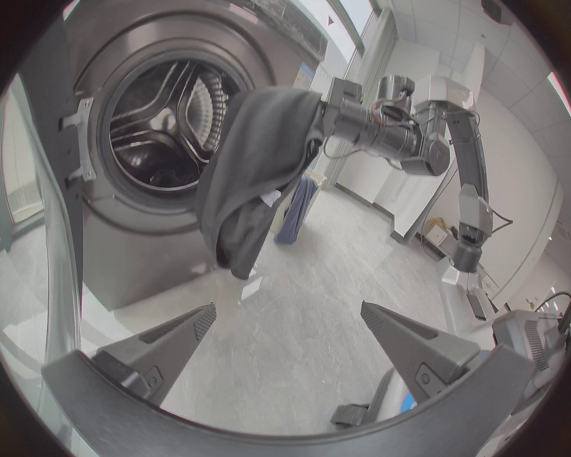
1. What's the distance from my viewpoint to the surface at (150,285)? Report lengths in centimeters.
about 34.0cm
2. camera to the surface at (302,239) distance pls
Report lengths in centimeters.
about 93.2cm
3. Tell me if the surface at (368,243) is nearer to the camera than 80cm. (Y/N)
N
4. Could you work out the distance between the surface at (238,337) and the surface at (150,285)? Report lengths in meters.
about 0.301m
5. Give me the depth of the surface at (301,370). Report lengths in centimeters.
about 36.1cm
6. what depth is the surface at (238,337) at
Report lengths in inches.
about 15.4in
